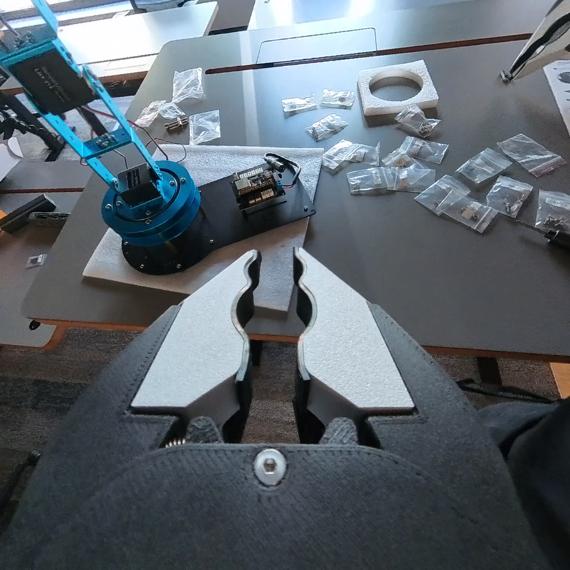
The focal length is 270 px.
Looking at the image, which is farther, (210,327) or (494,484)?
(210,327)

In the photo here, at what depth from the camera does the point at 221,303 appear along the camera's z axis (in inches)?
3.78

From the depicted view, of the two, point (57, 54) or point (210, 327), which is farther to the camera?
point (57, 54)

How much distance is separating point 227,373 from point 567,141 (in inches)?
22.43

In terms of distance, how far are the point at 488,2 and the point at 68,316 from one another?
989mm

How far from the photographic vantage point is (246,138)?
0.485 meters

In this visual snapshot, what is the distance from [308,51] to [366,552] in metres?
0.772

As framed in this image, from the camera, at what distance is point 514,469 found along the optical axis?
24.3 cm

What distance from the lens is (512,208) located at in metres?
0.356

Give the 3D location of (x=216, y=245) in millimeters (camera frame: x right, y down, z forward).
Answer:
(-98, -56, 378)

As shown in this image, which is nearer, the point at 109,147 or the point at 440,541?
the point at 440,541

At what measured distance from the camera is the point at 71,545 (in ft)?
0.138

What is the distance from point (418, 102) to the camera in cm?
44.9

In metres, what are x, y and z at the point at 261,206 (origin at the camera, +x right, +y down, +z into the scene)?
(-0.036, -0.117, 0.398)

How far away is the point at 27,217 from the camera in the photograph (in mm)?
941

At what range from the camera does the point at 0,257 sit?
90.2cm

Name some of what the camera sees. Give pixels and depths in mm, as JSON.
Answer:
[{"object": "white foam sheet", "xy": [270, 289], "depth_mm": 349}, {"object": "black baseplate", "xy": [234, 229], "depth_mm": 386}, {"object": "dark table", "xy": [411, 285], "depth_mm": 331}, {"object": "circuit board", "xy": [258, 187], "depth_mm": 374}]

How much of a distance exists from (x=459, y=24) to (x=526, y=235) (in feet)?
1.703
